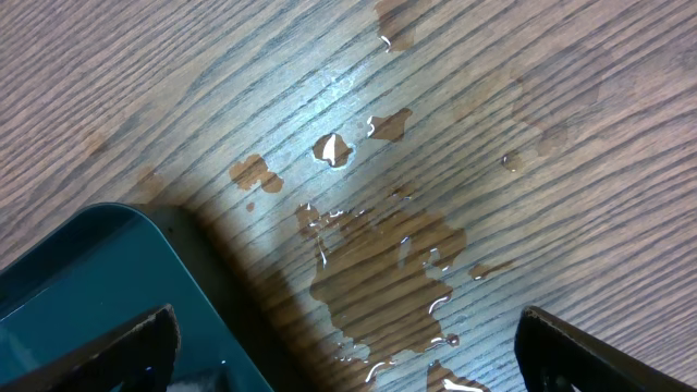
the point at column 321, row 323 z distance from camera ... 183 millimetres.
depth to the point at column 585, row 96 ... 162 millimetres.
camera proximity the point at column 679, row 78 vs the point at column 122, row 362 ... The point at column 122, row 362.
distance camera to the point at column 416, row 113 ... 168 millimetres.
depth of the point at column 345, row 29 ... 165 millimetres.
